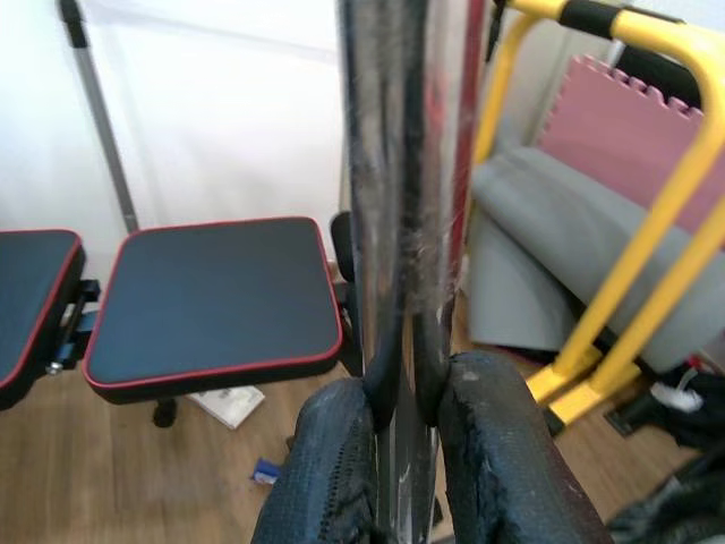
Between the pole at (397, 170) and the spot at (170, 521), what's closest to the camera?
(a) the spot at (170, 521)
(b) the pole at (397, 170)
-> b
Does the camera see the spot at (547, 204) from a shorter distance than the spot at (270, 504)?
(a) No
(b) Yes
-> a
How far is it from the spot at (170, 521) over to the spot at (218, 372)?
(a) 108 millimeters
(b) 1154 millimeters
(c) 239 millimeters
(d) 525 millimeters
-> d
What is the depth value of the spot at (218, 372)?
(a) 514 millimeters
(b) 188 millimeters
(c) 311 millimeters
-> a
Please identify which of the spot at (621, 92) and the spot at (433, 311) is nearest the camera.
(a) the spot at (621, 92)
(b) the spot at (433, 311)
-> b
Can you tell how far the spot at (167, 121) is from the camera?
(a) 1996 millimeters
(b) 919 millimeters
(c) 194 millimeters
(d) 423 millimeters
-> b
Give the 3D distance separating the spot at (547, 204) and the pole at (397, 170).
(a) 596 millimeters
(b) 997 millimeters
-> b
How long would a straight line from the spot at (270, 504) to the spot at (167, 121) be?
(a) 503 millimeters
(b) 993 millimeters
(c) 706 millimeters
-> b
